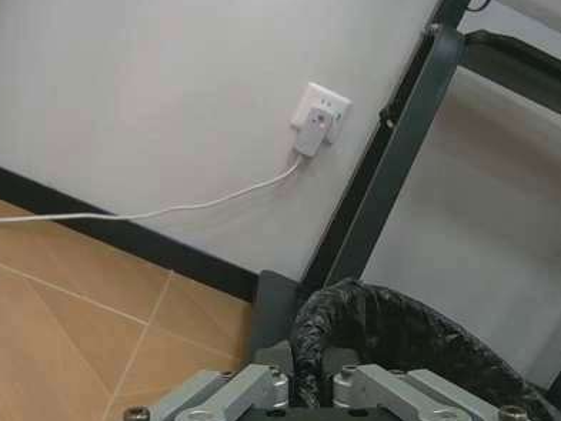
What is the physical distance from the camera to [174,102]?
1.031 meters

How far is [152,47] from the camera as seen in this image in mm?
1007

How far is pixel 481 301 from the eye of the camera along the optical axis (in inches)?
44.72

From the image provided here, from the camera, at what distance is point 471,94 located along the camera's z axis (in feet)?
3.387

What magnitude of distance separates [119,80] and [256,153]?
0.279m

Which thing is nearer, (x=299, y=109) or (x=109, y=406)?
(x=109, y=406)

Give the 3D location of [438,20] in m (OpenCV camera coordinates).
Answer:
(0.244, -0.292, 0.879)

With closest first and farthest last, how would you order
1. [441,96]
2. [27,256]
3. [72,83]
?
[441,96] → [27,256] → [72,83]

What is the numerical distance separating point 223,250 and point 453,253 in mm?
452

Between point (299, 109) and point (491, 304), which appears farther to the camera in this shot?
point (491, 304)

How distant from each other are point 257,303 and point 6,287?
378 millimetres

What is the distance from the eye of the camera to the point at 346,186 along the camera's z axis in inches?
38.31

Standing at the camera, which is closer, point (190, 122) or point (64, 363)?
point (64, 363)

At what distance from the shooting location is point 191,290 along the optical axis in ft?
3.482

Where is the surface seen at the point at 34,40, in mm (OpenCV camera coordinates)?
(-436, -301, 1001)

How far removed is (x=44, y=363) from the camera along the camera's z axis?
0.690 metres

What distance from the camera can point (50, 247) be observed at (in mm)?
977

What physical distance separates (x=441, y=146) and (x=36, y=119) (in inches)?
29.59

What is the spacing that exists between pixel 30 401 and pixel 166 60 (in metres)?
0.627

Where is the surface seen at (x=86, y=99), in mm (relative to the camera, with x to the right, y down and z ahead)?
(-354, -202, 1028)

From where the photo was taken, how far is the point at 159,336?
865mm

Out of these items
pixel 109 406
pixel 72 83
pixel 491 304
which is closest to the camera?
pixel 109 406

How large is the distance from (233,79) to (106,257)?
401 mm
